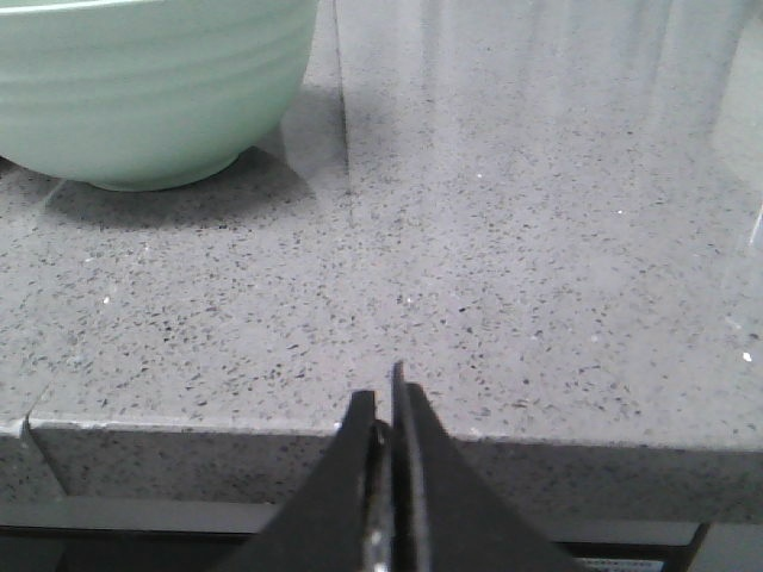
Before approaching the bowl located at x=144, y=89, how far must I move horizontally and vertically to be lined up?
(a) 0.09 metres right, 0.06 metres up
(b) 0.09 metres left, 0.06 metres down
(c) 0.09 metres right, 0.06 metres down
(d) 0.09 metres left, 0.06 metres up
d

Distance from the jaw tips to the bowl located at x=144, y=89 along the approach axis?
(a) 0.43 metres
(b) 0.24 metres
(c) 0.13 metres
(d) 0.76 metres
c

